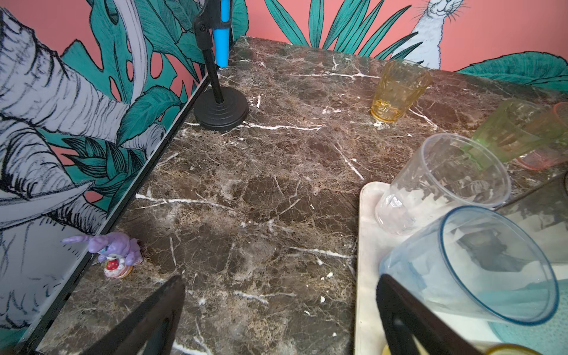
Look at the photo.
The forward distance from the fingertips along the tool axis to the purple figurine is 4.7 in.
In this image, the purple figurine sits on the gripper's left.
